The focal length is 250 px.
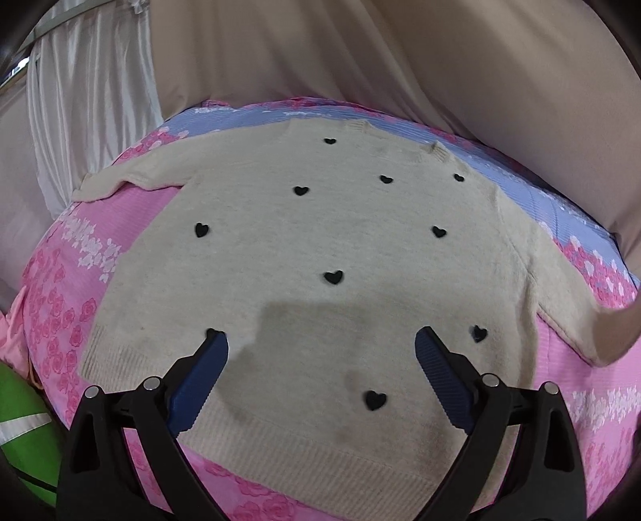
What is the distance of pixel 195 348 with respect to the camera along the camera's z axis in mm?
189

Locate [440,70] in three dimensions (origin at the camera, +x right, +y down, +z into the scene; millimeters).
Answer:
(230, -363, 326)

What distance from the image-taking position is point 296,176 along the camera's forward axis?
315 mm

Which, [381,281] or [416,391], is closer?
[416,391]

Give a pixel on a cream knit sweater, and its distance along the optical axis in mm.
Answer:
[321,240], 258 mm

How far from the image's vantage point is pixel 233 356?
7.44 inches

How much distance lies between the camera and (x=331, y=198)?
0.293 m

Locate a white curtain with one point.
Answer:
(92,112)

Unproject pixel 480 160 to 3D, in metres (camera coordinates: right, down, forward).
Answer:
(0.337, -0.210, 0.409)

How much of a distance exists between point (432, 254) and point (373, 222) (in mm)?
75

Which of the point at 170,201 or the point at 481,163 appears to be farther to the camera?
the point at 481,163

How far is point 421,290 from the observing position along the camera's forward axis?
225mm

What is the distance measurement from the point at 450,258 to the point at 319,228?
150 millimetres

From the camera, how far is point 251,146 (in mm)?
358

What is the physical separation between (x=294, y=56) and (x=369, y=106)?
0.214 metres

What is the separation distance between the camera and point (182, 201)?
284 millimetres

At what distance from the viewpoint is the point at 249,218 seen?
0.893 feet

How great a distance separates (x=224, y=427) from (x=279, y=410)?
5.0 cm

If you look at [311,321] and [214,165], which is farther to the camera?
[214,165]
